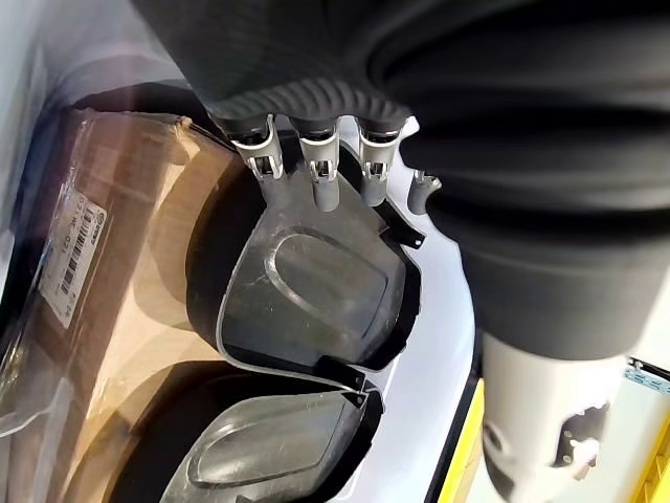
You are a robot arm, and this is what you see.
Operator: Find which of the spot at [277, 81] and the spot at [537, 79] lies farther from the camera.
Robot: The spot at [277, 81].
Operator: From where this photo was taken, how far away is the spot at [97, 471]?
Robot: Approximately 175mm.
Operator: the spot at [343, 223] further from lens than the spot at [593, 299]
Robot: Yes.
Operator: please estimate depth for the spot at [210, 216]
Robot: Approximately 184mm.
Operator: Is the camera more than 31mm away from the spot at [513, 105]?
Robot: Yes.
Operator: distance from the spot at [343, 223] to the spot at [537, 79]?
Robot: Approximately 261mm.
